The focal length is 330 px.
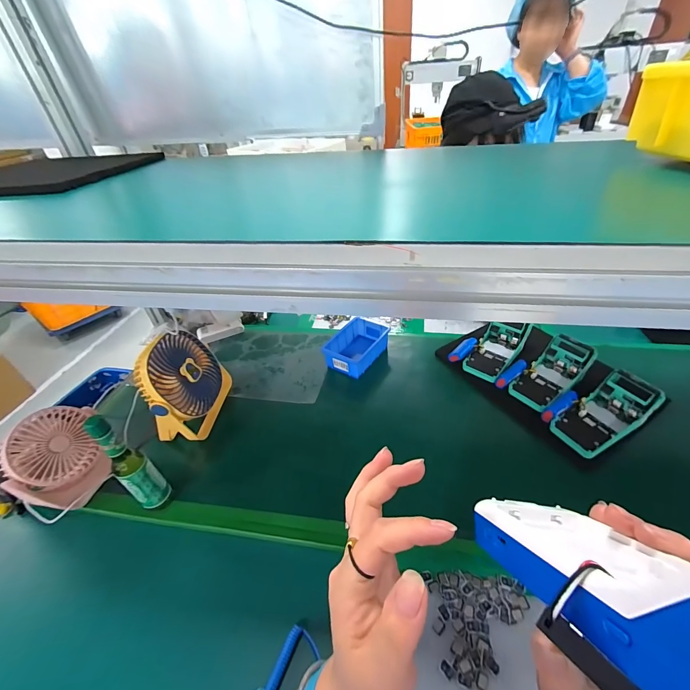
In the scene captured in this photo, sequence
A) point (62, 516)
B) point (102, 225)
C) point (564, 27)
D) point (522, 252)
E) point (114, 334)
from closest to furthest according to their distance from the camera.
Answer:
point (522, 252), point (62, 516), point (102, 225), point (564, 27), point (114, 334)

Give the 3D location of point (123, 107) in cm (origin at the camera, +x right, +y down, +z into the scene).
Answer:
(-46.6, -50.2, 71.6)

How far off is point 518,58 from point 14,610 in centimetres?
204.3

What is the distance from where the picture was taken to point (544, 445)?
1.731 feet

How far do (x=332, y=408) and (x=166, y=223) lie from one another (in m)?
0.607

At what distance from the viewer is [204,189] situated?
81.5 cm

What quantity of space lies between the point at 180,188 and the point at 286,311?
700 millimetres

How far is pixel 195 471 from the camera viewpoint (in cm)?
56.0

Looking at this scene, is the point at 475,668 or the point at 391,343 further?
the point at 391,343

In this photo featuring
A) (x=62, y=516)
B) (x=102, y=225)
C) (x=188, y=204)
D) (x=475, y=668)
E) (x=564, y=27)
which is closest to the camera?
(x=475, y=668)

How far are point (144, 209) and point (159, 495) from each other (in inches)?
24.36

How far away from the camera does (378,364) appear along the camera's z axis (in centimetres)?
73.1

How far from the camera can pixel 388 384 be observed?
681 mm

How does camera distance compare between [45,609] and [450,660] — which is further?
[45,609]

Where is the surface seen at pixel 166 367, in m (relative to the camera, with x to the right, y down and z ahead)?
(-0.296, 0.038, 0.562)

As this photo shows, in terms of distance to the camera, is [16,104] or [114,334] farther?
[114,334]

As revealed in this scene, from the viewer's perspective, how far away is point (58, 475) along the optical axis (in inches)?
19.45

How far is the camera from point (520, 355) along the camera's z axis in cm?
68.2

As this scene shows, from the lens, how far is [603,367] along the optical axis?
611 millimetres

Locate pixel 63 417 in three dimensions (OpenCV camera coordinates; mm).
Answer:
(-421, 109, 514)

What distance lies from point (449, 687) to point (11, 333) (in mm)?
2532

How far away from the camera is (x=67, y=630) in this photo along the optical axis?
0.530m

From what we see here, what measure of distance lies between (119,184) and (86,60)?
0.214 metres
